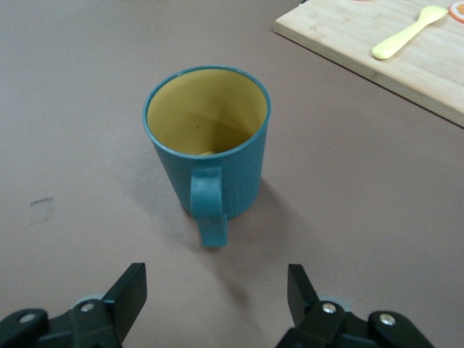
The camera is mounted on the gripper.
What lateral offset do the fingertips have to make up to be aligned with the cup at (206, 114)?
left: 0.5in
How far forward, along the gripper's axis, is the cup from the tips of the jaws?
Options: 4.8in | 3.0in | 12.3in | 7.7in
3.0in
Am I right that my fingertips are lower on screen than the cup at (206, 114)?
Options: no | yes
yes
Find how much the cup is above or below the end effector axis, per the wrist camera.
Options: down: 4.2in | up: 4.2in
up: 4.2in
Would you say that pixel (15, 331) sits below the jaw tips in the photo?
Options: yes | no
yes
